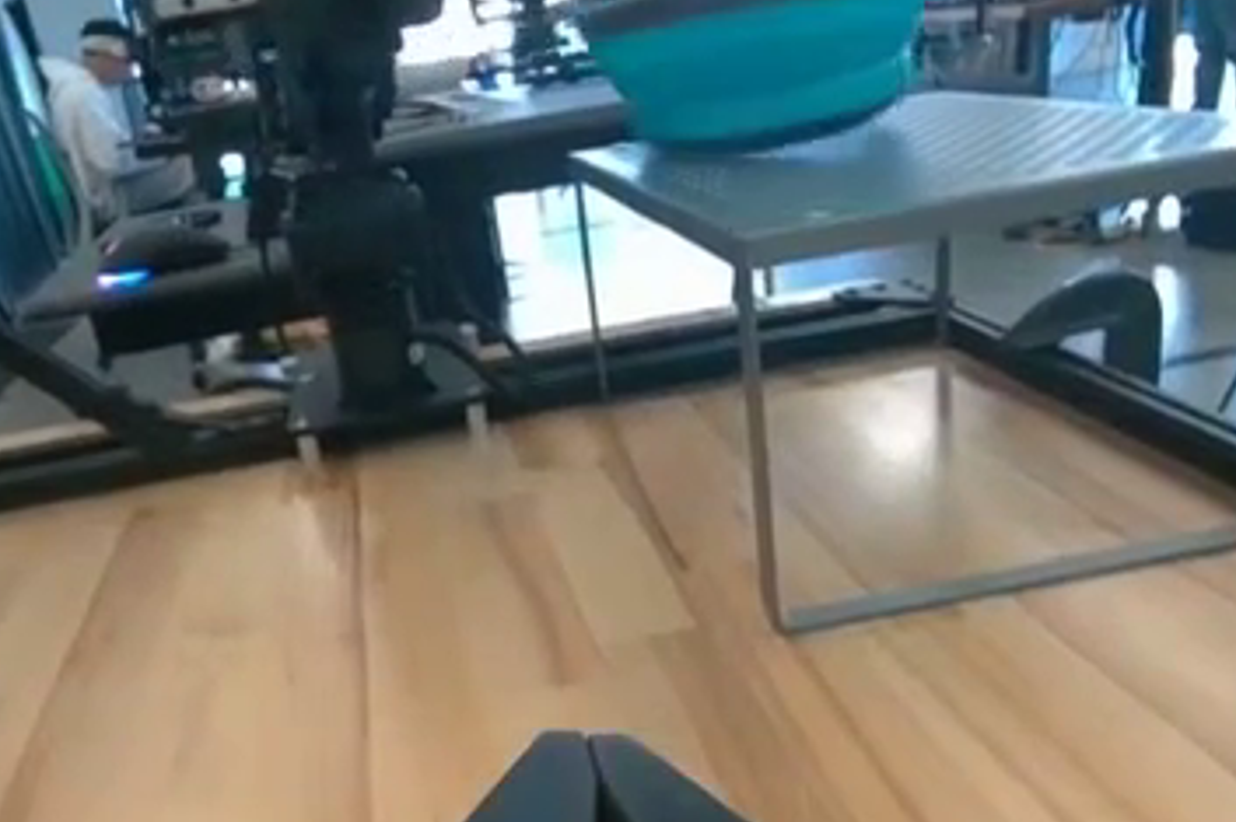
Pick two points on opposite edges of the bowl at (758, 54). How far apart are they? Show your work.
True size ≈ 13.6 cm
Opposite edges: (619, 87), (917, 12)
Size in pixels = sqrt((917 - 619)^2 + (87 - 12)^2) = 307 px
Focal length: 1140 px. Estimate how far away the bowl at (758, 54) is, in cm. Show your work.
Distance = focal length * true size / size in pixels = 1140 * 13.6 / 307 = 50.5 cm
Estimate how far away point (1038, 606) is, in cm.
43.4
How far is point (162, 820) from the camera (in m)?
0.393
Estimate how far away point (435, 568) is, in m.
0.542
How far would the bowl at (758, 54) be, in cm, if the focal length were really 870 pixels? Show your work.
Distance = focal length * true size / size in pixels = 870 * 13.6 / 307 = 38.5 cm
